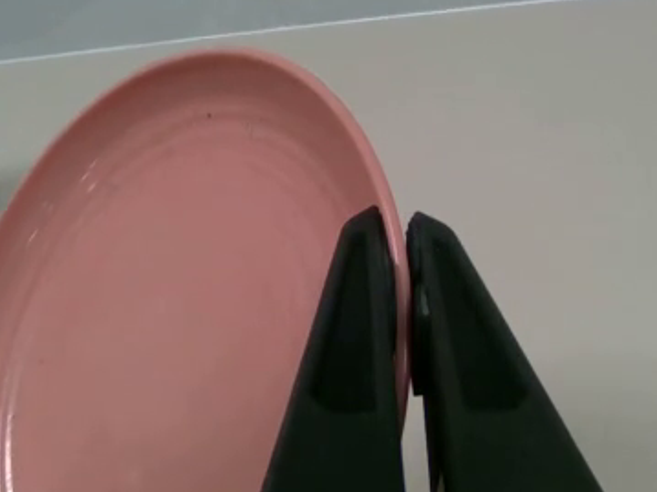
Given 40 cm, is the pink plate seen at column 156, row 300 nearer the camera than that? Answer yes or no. yes
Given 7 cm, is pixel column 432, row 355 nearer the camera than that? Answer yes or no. no
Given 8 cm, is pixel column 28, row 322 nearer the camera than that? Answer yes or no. no
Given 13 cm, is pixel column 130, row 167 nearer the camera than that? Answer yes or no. no
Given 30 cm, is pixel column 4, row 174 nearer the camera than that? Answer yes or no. no
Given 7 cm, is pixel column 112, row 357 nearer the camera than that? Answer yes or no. no
